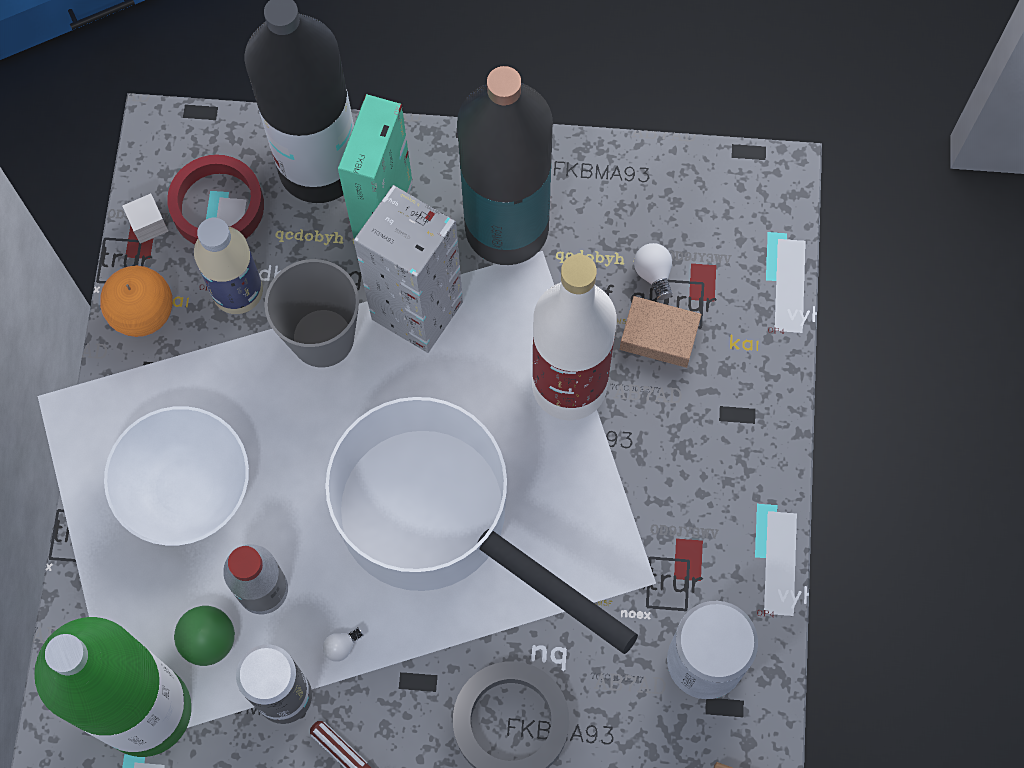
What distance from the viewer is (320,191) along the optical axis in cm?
180.0

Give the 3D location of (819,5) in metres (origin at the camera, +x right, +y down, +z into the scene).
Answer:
(0.523, -0.644, 2.960)

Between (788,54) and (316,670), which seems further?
(788,54)

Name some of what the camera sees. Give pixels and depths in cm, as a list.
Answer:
- bulb (340, 644): 165.0 cm

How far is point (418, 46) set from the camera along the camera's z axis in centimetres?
293.8

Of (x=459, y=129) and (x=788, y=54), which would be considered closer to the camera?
(x=459, y=129)

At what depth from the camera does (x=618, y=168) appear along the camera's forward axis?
1.838 meters

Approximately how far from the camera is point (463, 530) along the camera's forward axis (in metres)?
1.708

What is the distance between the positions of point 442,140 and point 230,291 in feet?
0.955

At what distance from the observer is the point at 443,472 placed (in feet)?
5.666

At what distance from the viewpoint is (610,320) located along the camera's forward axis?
1.569m

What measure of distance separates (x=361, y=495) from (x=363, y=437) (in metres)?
0.064

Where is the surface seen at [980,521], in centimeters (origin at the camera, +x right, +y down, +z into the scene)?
(71.8, 21.1, 266.9)

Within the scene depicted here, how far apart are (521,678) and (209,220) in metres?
0.526

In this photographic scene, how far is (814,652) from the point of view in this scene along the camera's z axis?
260.5cm

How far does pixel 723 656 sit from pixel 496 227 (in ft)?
1.553

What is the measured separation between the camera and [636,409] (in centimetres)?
175.2
